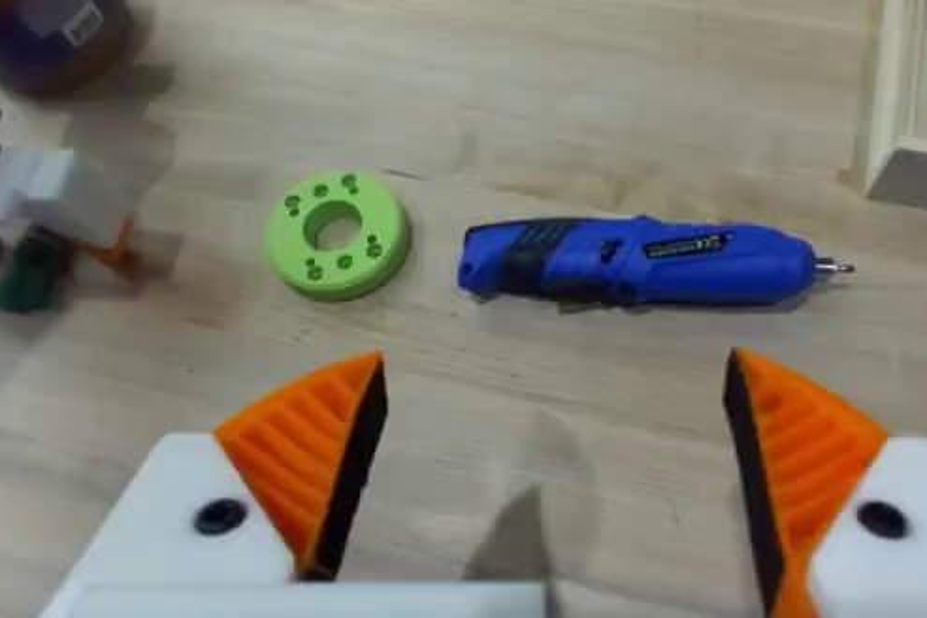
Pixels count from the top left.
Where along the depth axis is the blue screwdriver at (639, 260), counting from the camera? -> 38.7 centimeters
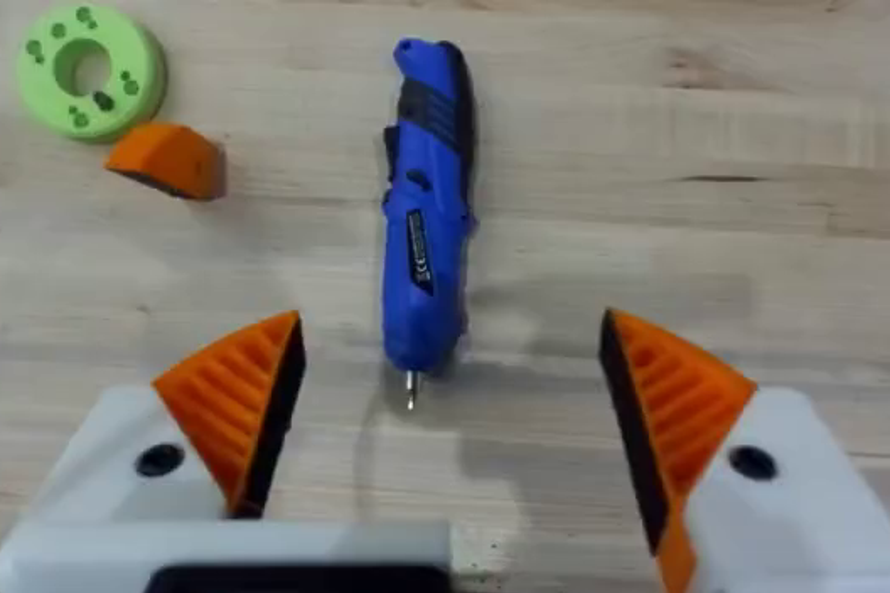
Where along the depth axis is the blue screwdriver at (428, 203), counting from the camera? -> 36.4 centimeters
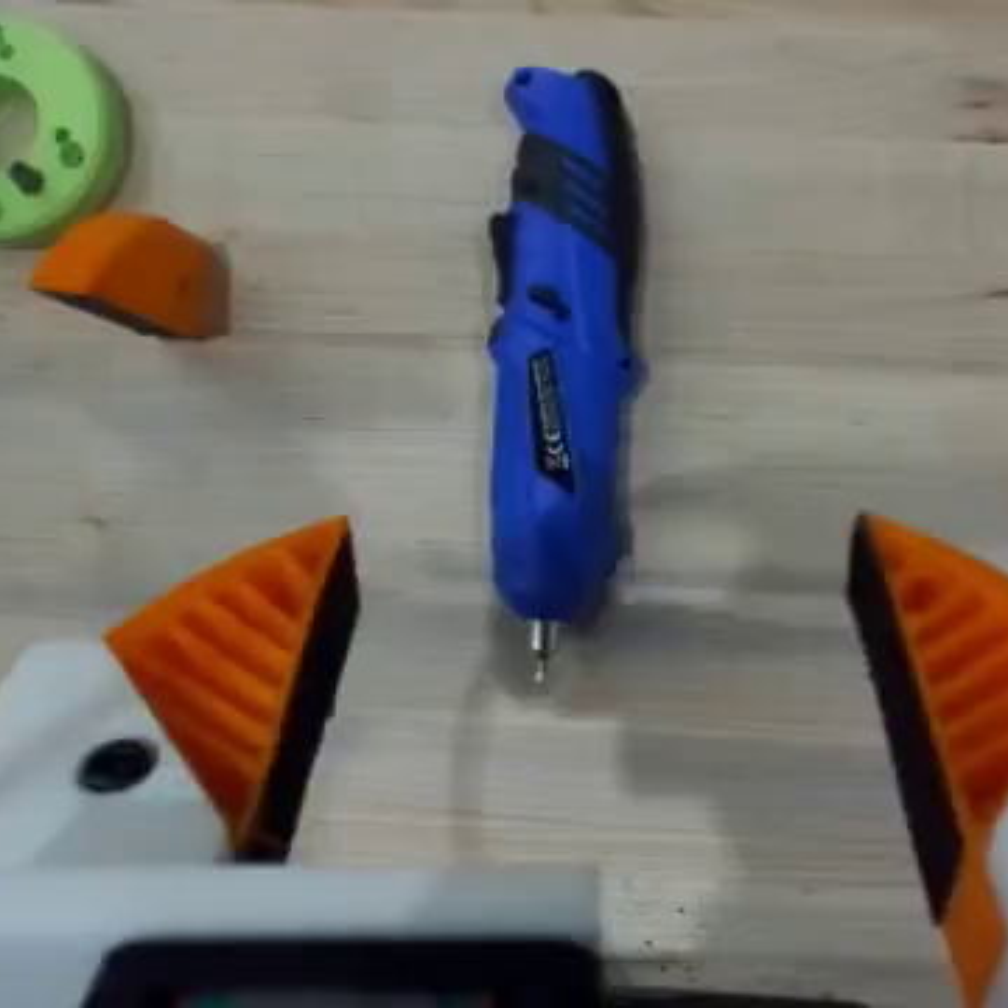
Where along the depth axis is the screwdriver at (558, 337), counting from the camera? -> 36.4 centimeters
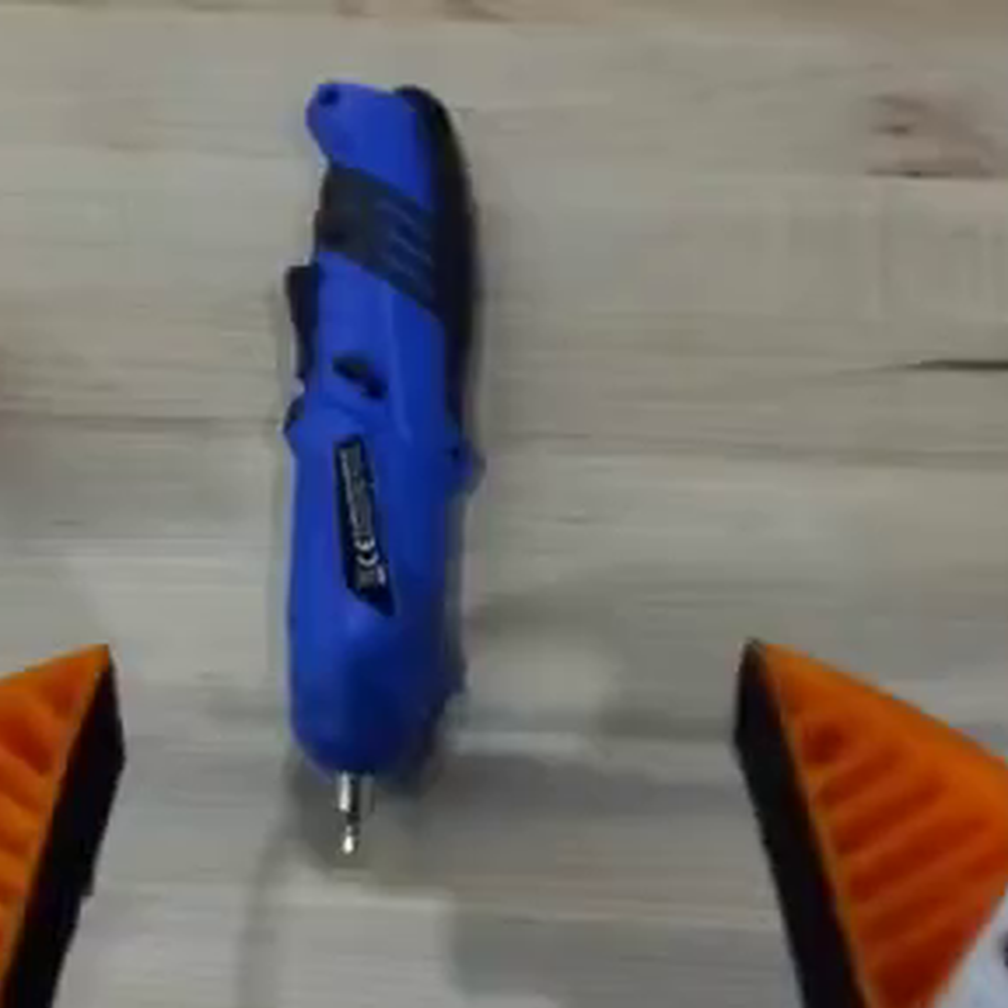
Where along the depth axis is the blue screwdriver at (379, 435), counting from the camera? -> 36.4 centimeters
